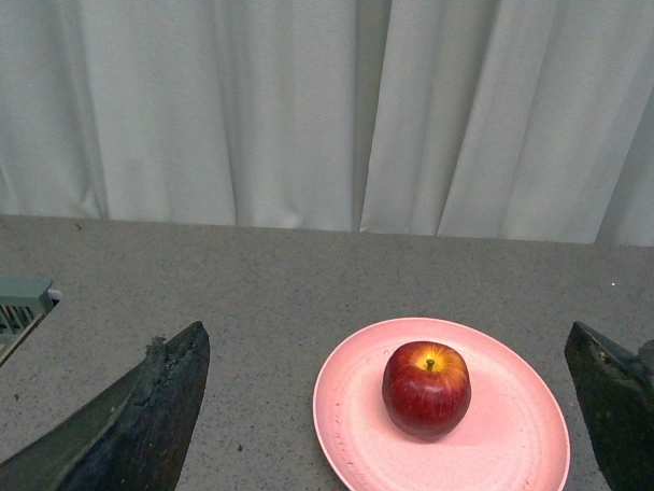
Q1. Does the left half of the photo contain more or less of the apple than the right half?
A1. less

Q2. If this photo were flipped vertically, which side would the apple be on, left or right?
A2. right

